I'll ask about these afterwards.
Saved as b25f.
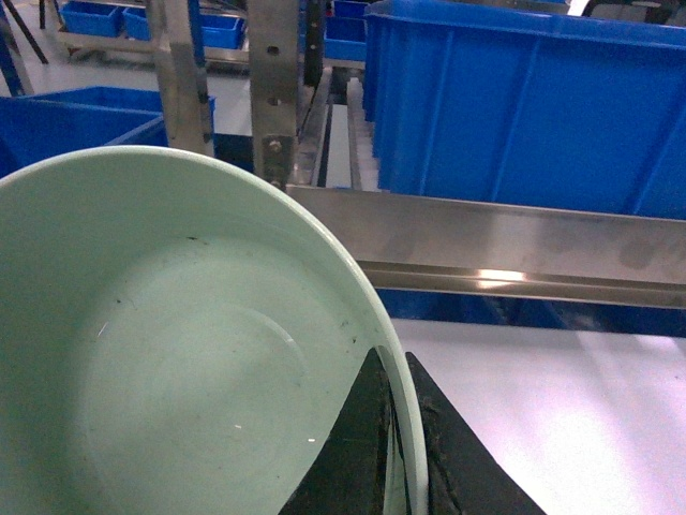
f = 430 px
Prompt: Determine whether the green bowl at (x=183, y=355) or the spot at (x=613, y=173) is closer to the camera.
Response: the green bowl at (x=183, y=355)

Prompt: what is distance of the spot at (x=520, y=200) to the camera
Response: roughly 39.3 cm

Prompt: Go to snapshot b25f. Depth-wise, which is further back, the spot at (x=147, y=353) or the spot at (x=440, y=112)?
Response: the spot at (x=440, y=112)

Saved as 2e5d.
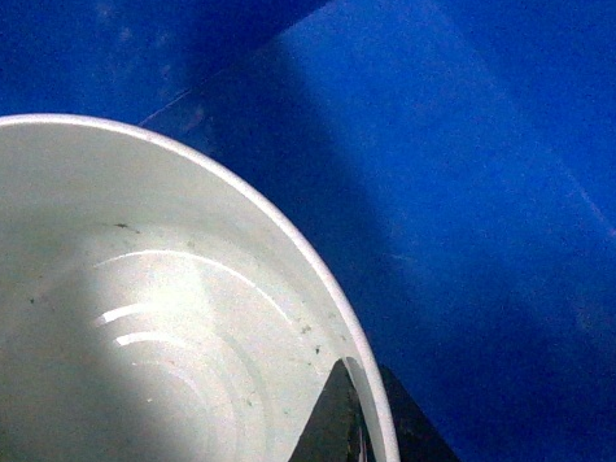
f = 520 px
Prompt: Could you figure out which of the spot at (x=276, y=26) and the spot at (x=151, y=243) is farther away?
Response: the spot at (x=276, y=26)

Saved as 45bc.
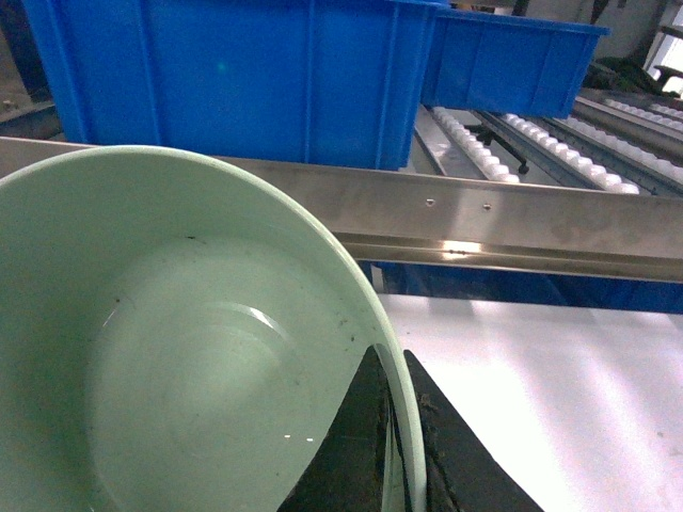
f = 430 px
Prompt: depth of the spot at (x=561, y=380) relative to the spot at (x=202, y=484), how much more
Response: roughly 35.5 cm

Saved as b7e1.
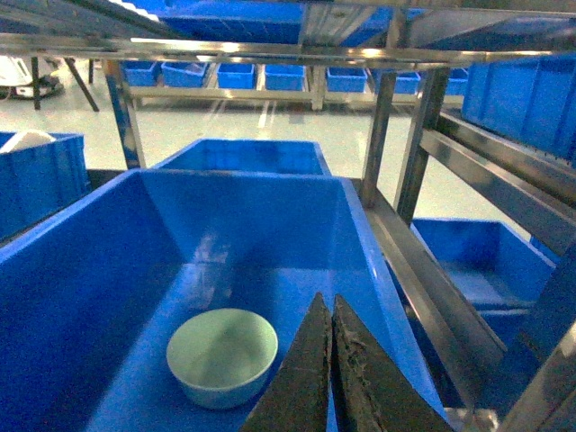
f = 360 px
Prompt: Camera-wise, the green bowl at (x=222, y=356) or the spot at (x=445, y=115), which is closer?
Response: the green bowl at (x=222, y=356)

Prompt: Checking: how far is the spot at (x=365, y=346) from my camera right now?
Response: roughly 7.7 cm

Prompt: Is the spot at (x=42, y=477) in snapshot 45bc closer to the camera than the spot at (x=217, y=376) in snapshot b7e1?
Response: yes

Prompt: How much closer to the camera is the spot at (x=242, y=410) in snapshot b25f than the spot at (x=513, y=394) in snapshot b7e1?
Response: 21.9 cm

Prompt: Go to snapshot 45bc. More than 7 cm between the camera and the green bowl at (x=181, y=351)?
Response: yes

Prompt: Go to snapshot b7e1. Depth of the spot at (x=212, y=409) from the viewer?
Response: roughly 37.6 cm

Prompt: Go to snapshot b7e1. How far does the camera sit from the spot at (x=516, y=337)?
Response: roughly 32.9 cm

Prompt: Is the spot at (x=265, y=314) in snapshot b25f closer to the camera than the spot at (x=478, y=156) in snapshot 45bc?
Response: yes

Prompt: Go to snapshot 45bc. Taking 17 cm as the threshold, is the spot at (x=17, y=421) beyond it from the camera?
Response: no

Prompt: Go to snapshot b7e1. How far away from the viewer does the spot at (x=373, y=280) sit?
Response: roughly 31.0 cm

